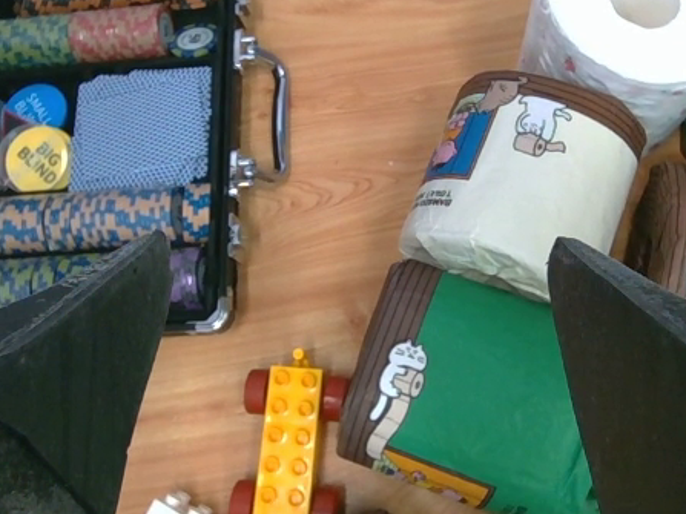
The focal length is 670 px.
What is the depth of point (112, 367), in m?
0.113
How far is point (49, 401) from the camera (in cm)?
8.9
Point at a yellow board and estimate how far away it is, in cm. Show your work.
Pixel: (287, 457)
Edges: (262, 441), (315, 447)
Size in the image = sqrt((315 - 262)^2 + (447 - 441)^2) = 53 px
Actual size: about 3.1 cm
Depth = focal length * actual size / size in the image = 670 * 3.1 / 53 = 39.2 cm
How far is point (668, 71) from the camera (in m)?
0.352
